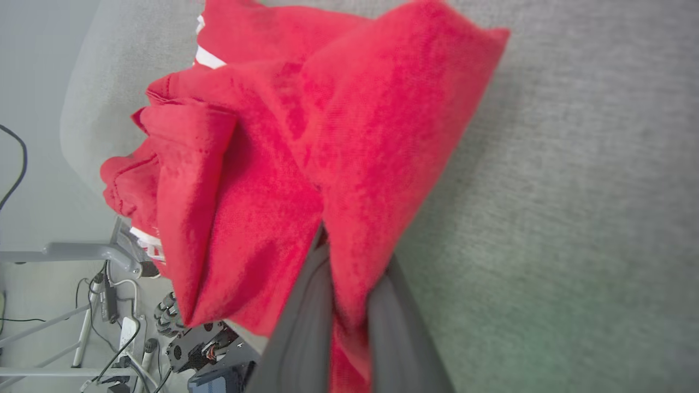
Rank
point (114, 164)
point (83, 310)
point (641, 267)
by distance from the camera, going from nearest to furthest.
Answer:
point (641, 267)
point (114, 164)
point (83, 310)

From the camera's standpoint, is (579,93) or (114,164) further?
(114,164)

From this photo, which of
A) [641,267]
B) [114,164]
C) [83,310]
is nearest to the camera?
[641,267]

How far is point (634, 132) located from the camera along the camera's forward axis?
7.9 cm

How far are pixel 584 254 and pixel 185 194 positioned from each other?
17.0cm

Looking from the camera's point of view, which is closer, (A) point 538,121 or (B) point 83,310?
(A) point 538,121

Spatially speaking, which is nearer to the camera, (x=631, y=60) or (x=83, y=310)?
(x=631, y=60)

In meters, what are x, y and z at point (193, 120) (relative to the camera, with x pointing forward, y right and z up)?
(0.134, -0.078, 0.037)

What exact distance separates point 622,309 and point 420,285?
6.4cm

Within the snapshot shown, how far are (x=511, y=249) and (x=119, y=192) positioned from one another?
0.222 metres

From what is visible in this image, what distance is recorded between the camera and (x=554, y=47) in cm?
9.1

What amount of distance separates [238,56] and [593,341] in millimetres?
206

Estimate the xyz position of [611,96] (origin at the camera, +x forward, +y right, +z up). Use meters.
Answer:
(0.083, 0.086, 0.032)

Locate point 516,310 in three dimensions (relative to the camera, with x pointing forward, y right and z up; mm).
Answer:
(92, 59, -41)

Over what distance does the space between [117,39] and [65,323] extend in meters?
1.364

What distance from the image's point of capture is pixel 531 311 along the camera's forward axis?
0.296 ft

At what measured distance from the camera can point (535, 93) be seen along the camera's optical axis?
9.3cm

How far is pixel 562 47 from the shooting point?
0.296ft

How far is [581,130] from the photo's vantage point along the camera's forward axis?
86 millimetres

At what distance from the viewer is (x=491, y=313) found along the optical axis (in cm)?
9.6

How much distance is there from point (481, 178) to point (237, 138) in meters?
0.116

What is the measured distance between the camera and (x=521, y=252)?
0.092 meters

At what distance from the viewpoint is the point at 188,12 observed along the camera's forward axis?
220 mm
